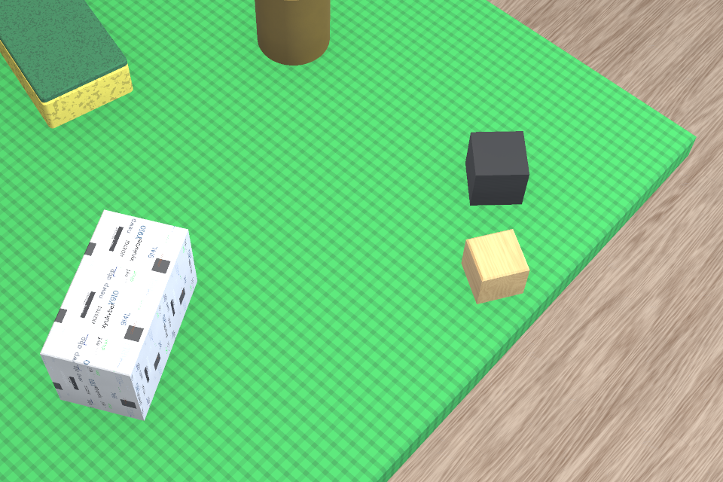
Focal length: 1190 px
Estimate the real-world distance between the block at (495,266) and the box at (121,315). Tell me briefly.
About 26.5 centimeters apart.

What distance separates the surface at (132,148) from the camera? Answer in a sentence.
The depth is 94.1 centimeters.

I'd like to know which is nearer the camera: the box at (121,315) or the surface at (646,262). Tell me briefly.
Looks like the box at (121,315).

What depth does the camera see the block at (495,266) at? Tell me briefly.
Around 85.2 centimeters.

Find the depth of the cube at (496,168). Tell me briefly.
Around 89.2 centimeters.

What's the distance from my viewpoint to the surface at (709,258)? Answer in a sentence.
Its depth is about 179.9 centimeters.

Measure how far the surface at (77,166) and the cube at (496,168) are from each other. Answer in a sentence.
I get 32.6 centimeters.

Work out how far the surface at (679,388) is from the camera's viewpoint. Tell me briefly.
About 168.4 centimeters.

